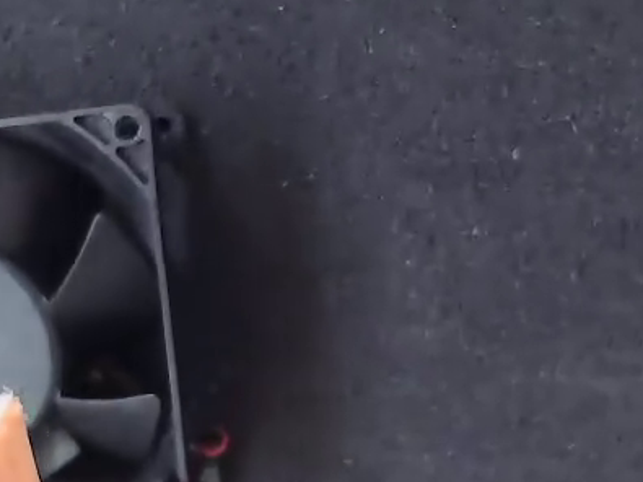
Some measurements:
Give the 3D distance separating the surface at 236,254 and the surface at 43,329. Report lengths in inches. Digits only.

2

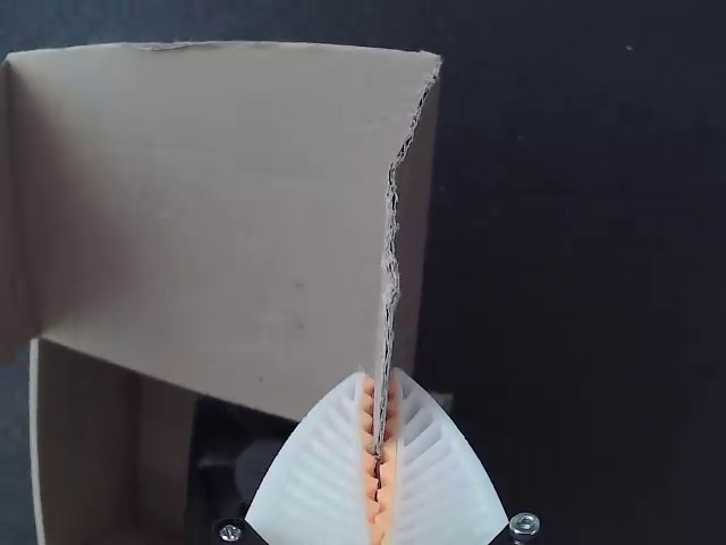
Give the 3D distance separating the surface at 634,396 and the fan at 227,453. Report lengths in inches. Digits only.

8

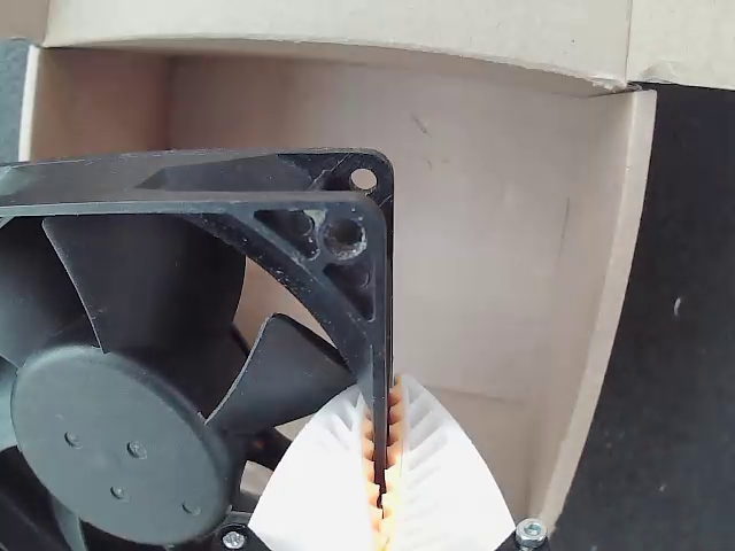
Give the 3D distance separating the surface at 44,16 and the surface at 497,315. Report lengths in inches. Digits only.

8

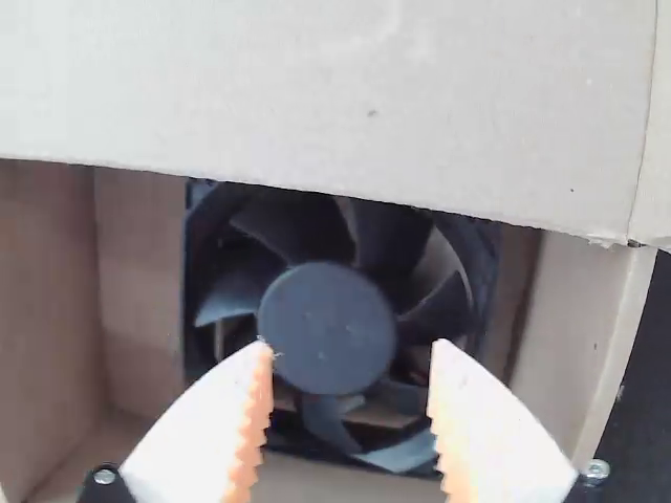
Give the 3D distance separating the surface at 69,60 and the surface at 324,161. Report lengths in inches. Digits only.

2

